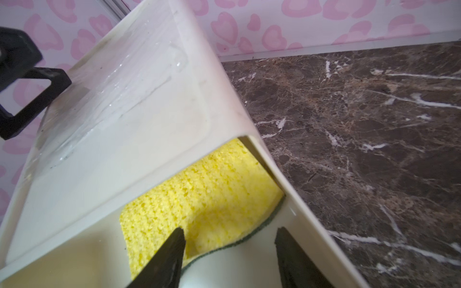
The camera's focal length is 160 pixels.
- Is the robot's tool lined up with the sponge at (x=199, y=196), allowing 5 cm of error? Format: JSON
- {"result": true}
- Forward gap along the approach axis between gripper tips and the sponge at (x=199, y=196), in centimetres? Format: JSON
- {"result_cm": 2.1}
